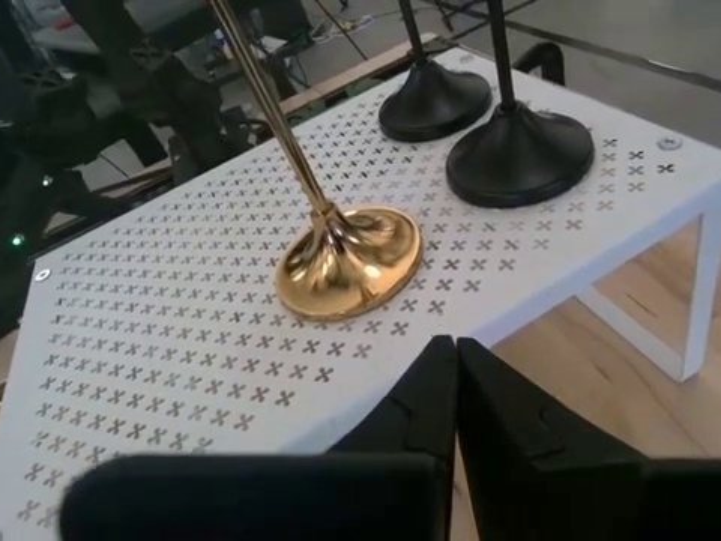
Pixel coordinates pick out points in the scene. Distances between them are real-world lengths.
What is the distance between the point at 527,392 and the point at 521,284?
0.104 meters

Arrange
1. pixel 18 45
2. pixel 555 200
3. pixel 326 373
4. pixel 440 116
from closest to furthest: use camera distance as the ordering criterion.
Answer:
pixel 326 373 → pixel 555 200 → pixel 440 116 → pixel 18 45

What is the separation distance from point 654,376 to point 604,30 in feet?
8.863

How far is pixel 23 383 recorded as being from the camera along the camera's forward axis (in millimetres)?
233

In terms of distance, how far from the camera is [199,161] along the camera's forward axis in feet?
2.169

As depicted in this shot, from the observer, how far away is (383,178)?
255 millimetres

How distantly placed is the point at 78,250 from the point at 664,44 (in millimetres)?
2599

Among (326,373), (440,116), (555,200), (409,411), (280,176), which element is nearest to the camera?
(409,411)

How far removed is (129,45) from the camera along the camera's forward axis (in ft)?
1.799

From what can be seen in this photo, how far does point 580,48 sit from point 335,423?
272.5 centimetres

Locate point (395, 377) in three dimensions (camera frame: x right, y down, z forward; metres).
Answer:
(0.012, 0.036, 0.163)

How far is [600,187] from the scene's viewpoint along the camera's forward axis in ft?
0.630

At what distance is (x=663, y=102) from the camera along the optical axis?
181.6 cm

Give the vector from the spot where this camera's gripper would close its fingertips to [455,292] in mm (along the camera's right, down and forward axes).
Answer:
(14, -11, 73)

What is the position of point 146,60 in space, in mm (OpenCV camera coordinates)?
(-233, -230, 561)

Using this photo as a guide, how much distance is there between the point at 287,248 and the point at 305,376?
80 millimetres

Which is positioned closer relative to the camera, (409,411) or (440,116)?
(409,411)

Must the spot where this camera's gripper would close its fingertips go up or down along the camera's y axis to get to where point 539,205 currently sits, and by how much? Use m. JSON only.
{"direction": "up", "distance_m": 0.047}

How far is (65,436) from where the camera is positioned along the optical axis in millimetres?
199

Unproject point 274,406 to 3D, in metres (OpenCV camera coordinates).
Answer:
(-0.030, 0.047, 0.174)

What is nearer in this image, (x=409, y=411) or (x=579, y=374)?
(x=409, y=411)

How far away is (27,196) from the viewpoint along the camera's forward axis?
0.497 m

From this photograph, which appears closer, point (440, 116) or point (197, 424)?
point (197, 424)

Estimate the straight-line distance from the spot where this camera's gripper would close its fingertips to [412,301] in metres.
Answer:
0.078

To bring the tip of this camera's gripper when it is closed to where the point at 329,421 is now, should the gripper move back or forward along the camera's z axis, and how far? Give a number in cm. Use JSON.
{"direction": "forward", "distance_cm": 5.5}

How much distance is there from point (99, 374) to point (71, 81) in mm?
409

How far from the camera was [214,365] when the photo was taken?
19.9 cm
